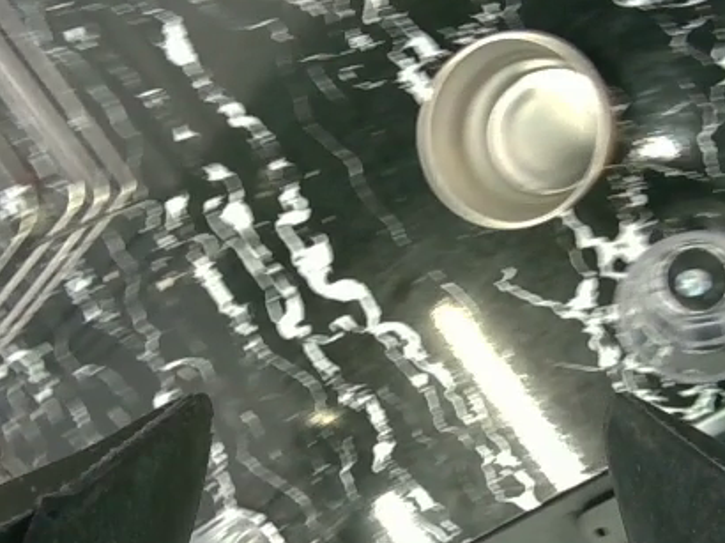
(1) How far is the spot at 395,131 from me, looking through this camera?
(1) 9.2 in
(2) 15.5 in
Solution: (2)
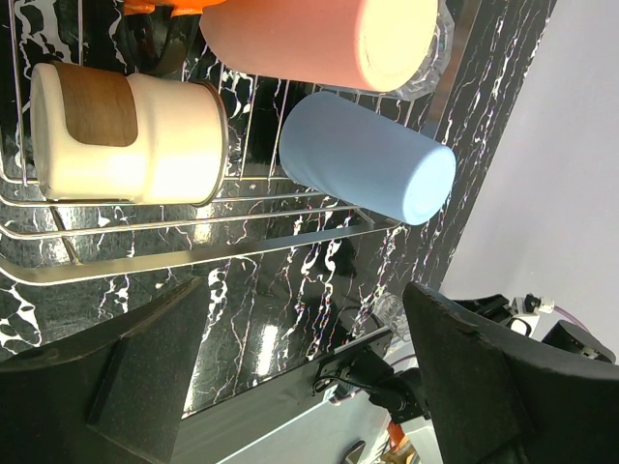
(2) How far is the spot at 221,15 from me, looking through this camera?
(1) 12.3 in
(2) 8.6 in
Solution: (2)
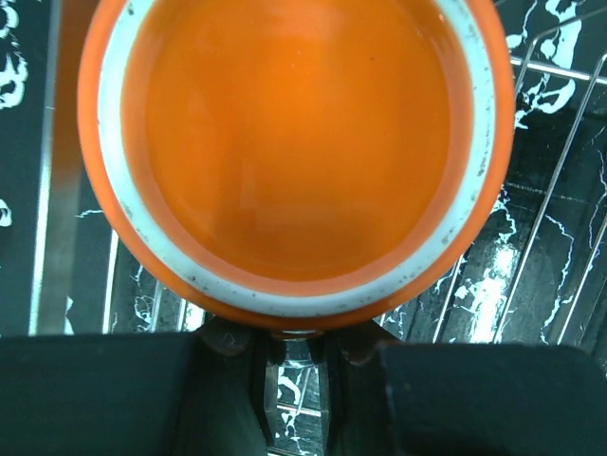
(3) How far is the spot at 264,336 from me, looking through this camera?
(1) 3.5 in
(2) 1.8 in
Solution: (1)
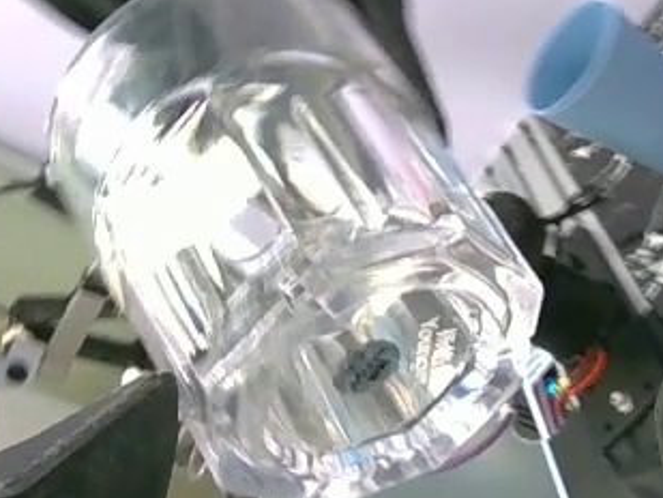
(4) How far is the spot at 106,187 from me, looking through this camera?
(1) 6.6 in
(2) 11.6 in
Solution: (1)
